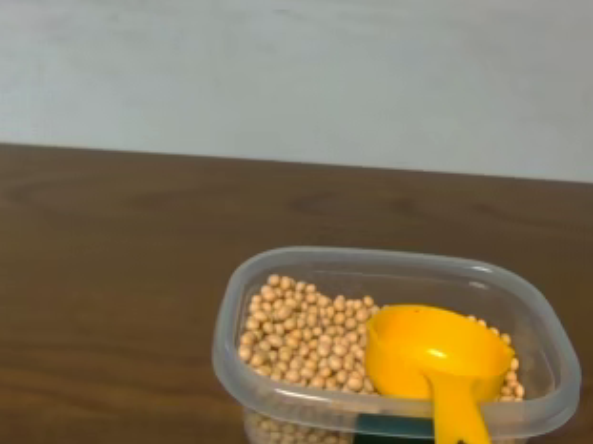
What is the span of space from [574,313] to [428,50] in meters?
0.277

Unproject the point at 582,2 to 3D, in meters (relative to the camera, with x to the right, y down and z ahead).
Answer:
(0.255, -0.195, 0.562)

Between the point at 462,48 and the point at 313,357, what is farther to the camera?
the point at 462,48

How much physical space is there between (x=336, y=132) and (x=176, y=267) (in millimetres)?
243

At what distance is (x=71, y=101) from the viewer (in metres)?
0.598

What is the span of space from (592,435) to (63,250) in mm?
369

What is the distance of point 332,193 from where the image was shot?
57.2cm

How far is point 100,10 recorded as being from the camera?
1.836 ft

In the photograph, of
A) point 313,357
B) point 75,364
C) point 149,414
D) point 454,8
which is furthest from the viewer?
point 454,8

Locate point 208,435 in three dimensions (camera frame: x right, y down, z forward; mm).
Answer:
(-45, 109, 310)

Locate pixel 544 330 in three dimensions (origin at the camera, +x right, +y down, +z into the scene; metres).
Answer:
(0.118, 0.052, 0.291)

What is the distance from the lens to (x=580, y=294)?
45.5 centimetres

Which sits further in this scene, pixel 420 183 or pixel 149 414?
pixel 420 183

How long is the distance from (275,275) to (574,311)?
23.8cm

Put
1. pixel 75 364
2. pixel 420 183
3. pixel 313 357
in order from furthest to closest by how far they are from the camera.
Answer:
1. pixel 420 183
2. pixel 75 364
3. pixel 313 357

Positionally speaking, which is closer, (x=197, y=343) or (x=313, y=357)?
(x=313, y=357)

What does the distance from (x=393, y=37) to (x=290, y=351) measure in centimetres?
37.4

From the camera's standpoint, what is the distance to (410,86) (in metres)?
0.594

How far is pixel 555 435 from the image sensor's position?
328mm

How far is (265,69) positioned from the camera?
58.6 cm

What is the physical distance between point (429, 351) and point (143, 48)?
1.340 ft

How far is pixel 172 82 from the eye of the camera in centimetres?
59.1

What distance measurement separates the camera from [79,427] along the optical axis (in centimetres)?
30.8
